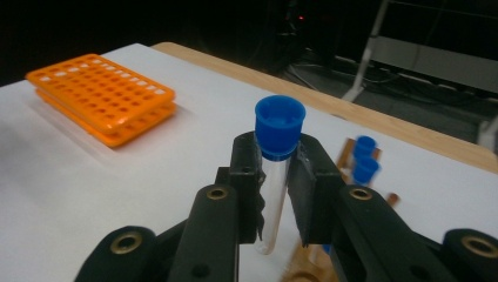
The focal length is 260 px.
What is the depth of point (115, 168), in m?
0.338
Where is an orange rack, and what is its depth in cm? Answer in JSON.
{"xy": [110, 100], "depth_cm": 37.9}
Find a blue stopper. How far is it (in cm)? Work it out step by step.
Location: (281, 111)
Opposite edges: (280, 95), (280, 160)
Size in the image = 160 - 95 = 65 px
Physical size ~ 2.2 cm
Distance from the camera = focal length * physical size / size in the image = 260 * 2.2 / 65 = 8.8 cm
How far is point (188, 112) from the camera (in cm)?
44.1
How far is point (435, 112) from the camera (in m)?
1.581
